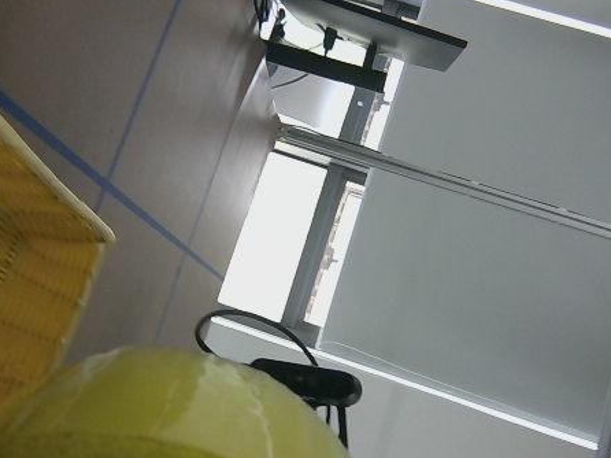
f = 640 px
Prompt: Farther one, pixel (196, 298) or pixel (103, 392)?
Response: Pixel (196, 298).

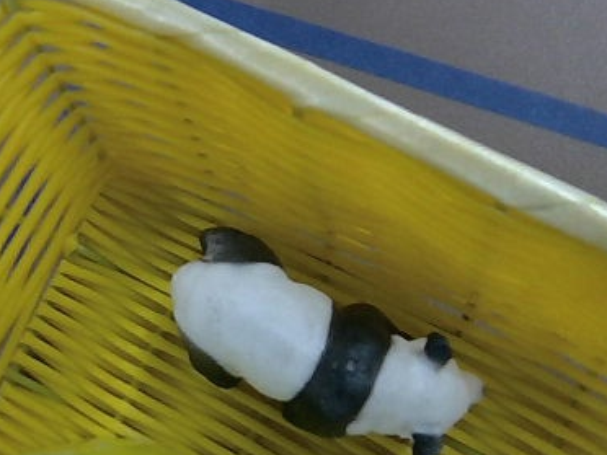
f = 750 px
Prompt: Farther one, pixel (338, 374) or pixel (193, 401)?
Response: Pixel (193, 401).

